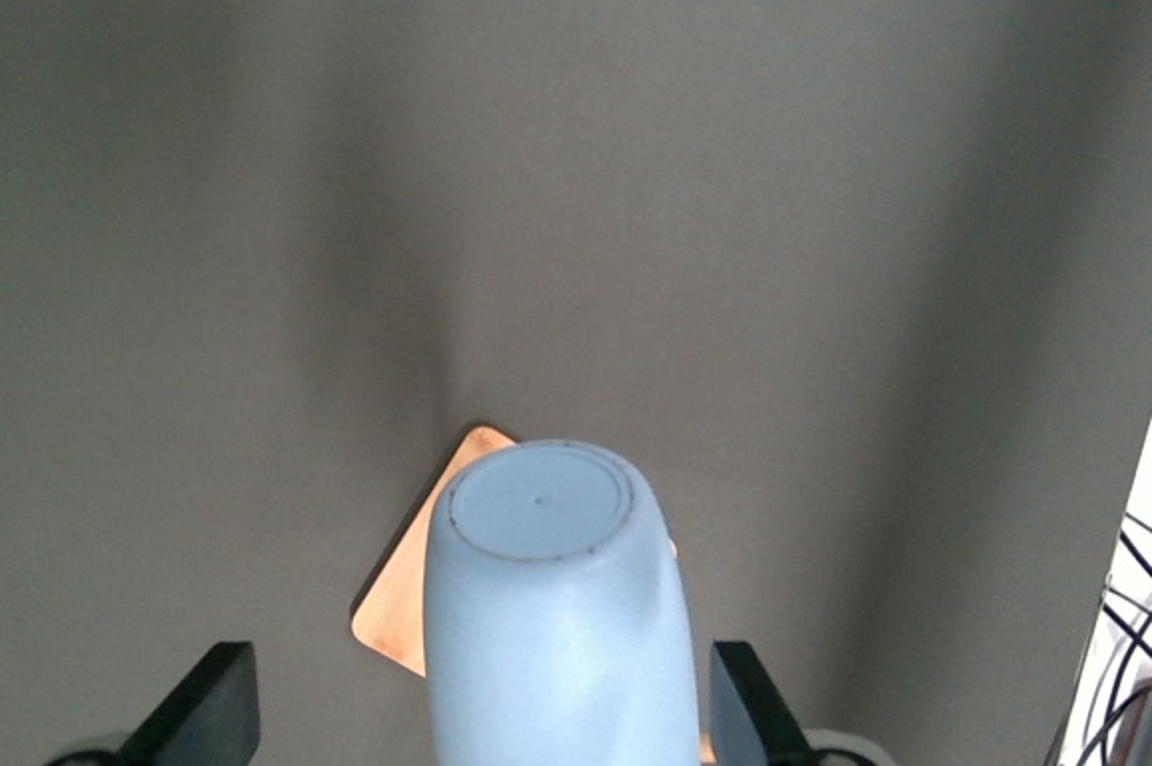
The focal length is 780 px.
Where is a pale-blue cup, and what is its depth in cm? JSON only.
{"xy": [560, 667], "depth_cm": 16.5}
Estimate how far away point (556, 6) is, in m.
0.49
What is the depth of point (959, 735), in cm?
55.7
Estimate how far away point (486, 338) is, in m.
0.50
